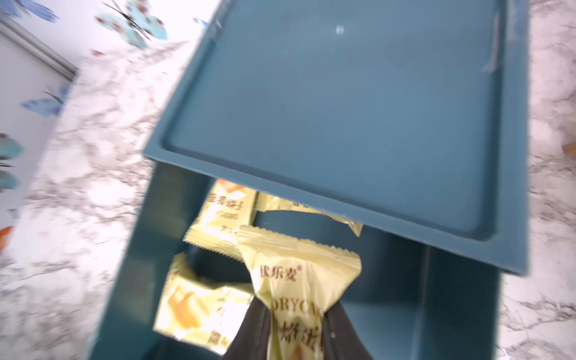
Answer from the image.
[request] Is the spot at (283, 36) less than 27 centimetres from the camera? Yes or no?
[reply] yes
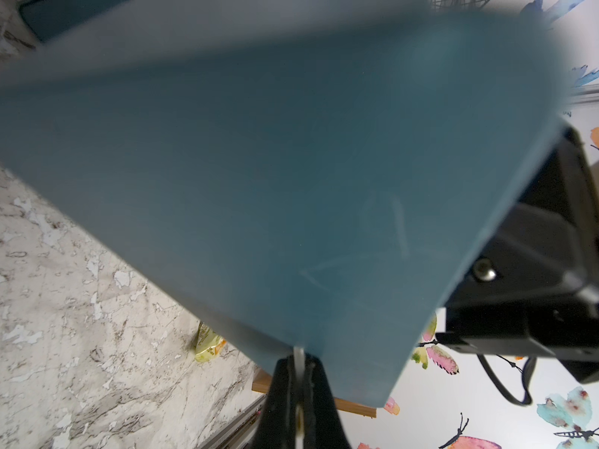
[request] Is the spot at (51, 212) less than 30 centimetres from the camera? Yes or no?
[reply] yes
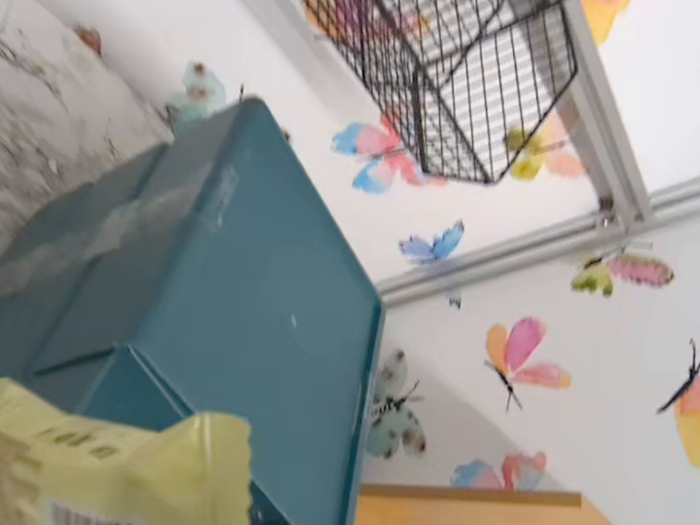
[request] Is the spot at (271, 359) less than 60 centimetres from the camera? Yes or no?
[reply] yes
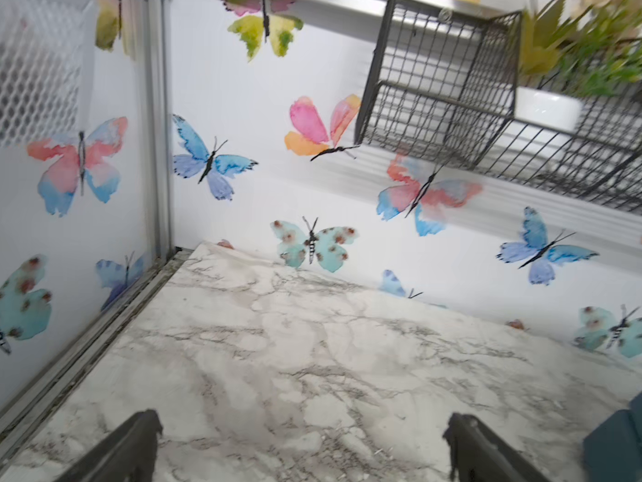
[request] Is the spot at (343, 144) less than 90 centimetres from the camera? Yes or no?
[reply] yes
